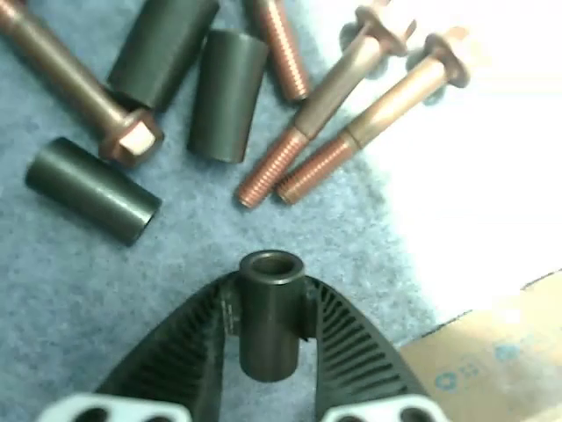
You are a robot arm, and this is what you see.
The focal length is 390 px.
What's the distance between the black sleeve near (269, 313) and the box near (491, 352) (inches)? ~3.2in
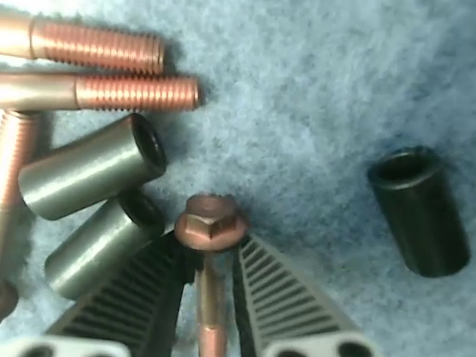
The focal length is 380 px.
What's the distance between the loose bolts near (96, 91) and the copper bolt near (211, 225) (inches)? ~1.8in
